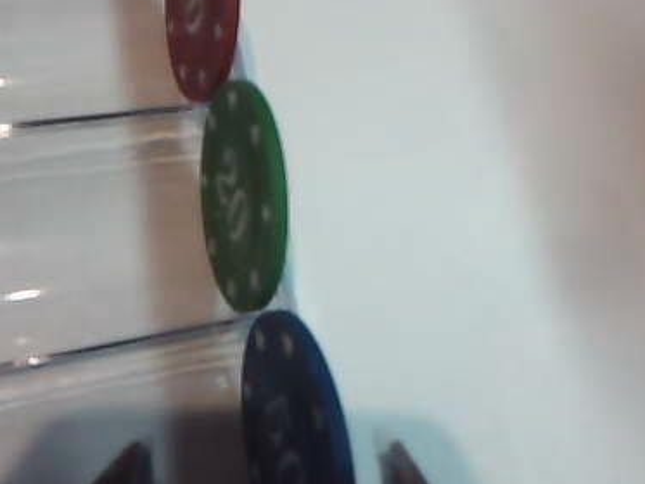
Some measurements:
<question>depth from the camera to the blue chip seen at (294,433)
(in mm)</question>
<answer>107mm</answer>
